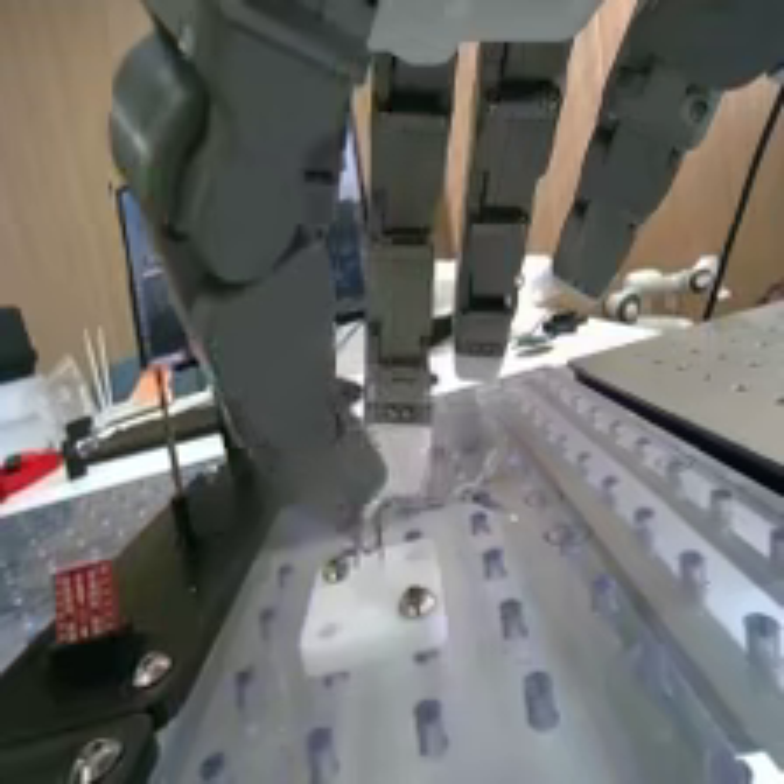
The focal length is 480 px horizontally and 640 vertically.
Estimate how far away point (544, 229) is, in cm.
242.3
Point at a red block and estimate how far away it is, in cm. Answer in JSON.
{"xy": [85, 593], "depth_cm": 14.4}
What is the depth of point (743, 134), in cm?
253.4
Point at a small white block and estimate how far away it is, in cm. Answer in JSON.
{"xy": [355, 621], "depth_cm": 12.9}
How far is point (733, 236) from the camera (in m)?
0.364
